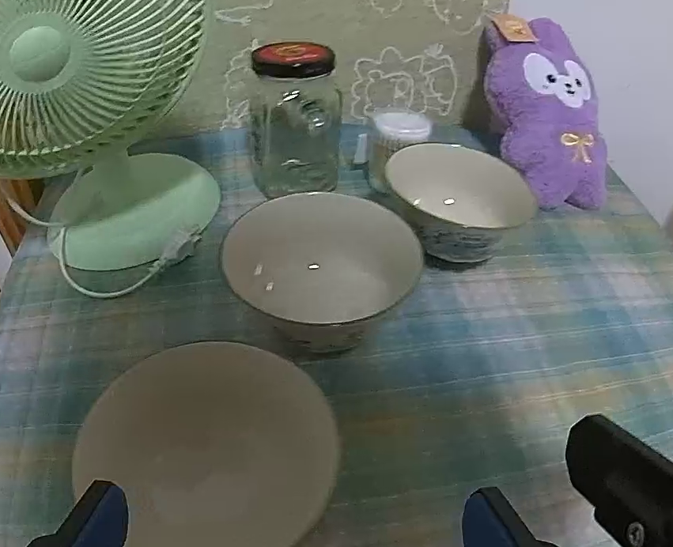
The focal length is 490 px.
Depth comparison between the point at (335,495) and the point at (540,75): which is farther?
=> the point at (540,75)
Looking at this photo, what's the depth of the point at (493,47) in millimetres?
=> 482 millimeters
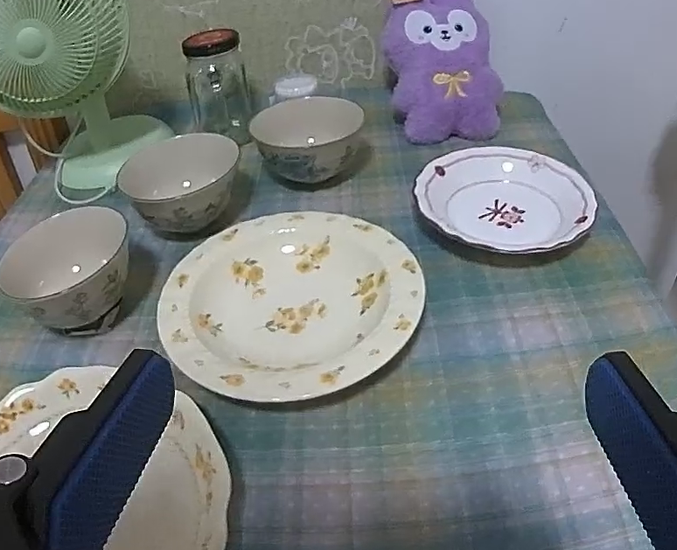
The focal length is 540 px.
Depth comparison between the point at (410,462) and the point at (8,229): which is farther?
=> the point at (8,229)
Looking at this photo, what's the depth of the point at (539,437) in millimetres?
=> 333 millimeters
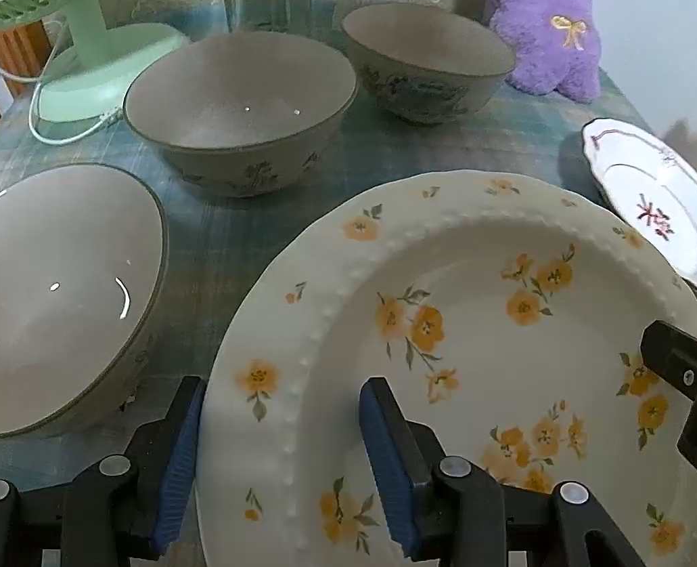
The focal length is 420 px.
Depth comparison between the point at (42,97) and the point at (151,147): which is farther?
=> the point at (42,97)
Looking at this photo, what's the depth of the point at (164,193) in millimetres?
=> 242 millimeters
